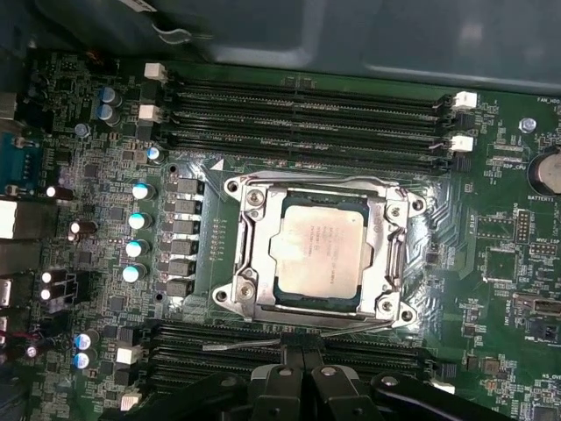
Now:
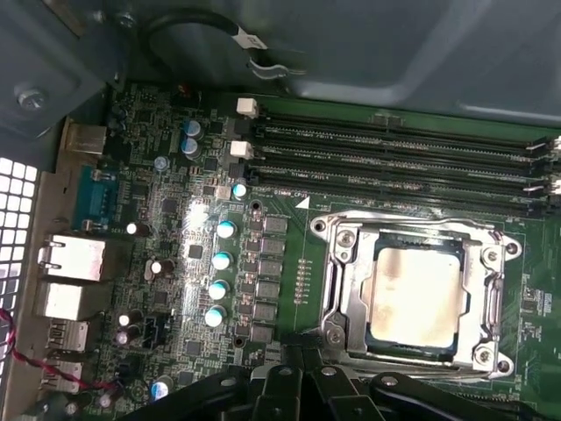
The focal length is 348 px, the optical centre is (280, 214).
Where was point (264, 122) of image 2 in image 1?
[174, 87]
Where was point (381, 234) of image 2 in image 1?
[291, 193]
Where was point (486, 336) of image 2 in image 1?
[390, 288]
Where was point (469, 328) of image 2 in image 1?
[372, 280]
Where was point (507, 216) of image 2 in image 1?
[413, 173]
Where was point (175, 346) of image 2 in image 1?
[100, 302]
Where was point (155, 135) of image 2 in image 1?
[76, 103]
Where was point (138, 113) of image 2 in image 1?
[59, 82]
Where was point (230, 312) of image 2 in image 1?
[150, 270]
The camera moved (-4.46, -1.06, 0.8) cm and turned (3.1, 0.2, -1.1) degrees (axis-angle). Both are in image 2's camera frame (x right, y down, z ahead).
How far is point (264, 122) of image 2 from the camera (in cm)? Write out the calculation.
In image 1: (174, 87)
Lens distortion: small
Corrected for the turn = (174, 87) rotated by (-3.1, -0.2, 1.1) degrees = (177, 106)
Disparity in x = 177 − 264 = -87 px
Pixels from centre = 177 − 280 = -103 px
Depth = (focal length × move right − pixels from centre × move ahead) / disparity = (348 × (-4.46) − (-103) × 0.8) / (-87) = (-1552.08 − (-82.4)) / (-87) = -1469.68 / (-87) = 16.9 cm
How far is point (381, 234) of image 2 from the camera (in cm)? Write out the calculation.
In image 1: (291, 193)
Lens distortion: small
Corrected for the turn = (291, 193) rotated by (-3.1, -0.2, 1.1) degrees = (290, 212)
Disparity in x = 290 − 381 = -91 px
Pixels from centre = 290 − 280 = 10 px
Depth = (focal length × move right − pixels from centre × move ahead) / disparity = (348 × (-4.46) − 10 × 0.8) / (-91) = (-1552.08 − 8) / (-91) = -1560.08 / (-91) = 17.1 cm
